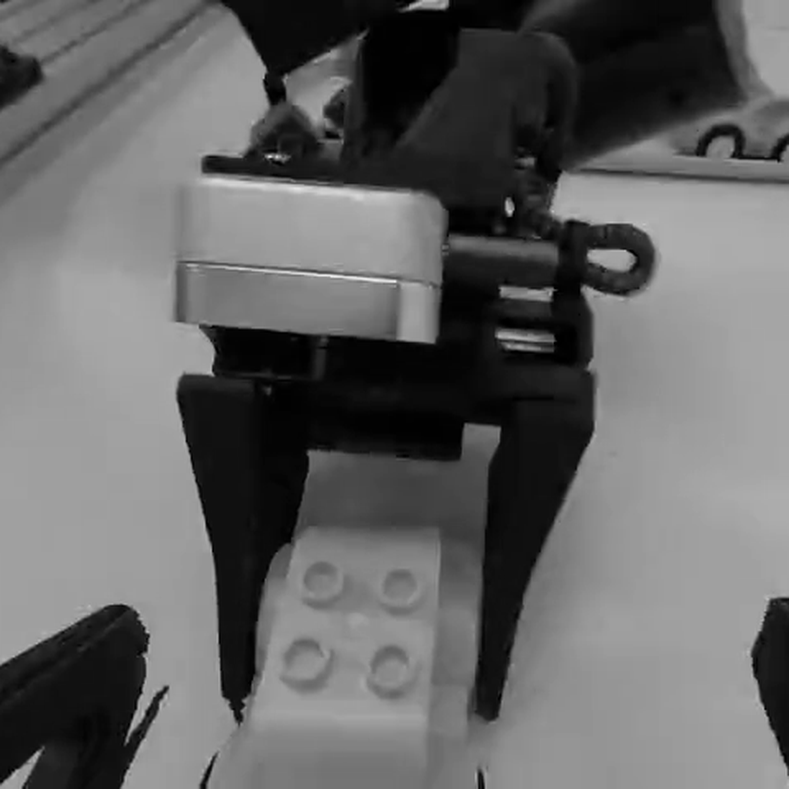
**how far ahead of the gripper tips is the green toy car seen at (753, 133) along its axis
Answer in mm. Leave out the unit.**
375

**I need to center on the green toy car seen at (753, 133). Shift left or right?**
right

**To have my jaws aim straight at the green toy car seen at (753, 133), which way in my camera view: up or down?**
up

